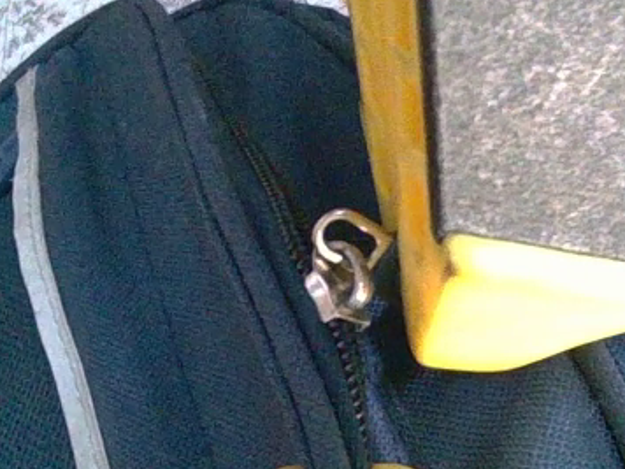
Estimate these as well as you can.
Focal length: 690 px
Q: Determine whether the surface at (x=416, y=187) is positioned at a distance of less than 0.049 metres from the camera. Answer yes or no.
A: No.
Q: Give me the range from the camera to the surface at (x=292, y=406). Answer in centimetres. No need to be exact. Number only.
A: 9
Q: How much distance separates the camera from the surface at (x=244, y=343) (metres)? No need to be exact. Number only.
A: 0.11
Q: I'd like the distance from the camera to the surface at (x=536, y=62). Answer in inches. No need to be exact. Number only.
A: 2
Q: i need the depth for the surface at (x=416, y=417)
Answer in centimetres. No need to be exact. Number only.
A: 11
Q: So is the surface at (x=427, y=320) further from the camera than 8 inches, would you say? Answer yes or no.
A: No.
